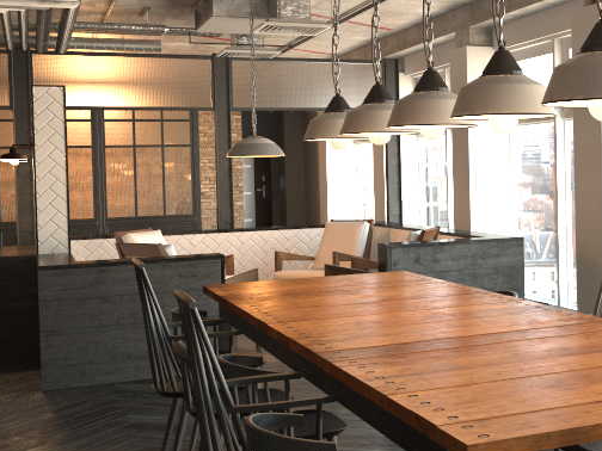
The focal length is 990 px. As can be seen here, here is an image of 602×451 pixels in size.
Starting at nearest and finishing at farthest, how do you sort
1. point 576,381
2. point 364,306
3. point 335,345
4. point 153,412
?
point 576,381, point 335,345, point 364,306, point 153,412

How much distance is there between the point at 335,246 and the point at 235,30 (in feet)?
7.89

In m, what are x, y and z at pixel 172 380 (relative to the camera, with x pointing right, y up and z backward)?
(-0.51, -0.66, -4.53)

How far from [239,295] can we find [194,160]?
297 inches

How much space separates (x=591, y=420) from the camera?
2.24 meters

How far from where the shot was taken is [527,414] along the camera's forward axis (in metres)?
2.35

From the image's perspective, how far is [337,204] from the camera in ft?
51.4

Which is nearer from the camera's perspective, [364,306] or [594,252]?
[364,306]

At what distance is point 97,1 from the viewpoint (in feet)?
33.8

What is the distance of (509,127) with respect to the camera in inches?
126

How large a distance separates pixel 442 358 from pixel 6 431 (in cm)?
365

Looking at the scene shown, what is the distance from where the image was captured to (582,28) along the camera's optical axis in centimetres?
766

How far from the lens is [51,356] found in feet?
23.6

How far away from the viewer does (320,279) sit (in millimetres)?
5737

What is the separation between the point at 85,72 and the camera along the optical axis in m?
11.3

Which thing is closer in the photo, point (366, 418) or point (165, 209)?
point (366, 418)

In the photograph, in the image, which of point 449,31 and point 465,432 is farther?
point 449,31

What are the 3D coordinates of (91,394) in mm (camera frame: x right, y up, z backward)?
(-1278, -1082, -6982)

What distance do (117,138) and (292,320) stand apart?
8.58m

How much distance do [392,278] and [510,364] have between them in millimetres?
2645

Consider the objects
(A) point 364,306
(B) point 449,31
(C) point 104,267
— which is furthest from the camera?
(B) point 449,31

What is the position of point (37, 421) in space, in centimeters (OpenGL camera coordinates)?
(-144, -112, -630)

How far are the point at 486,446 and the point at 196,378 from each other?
1.23 metres
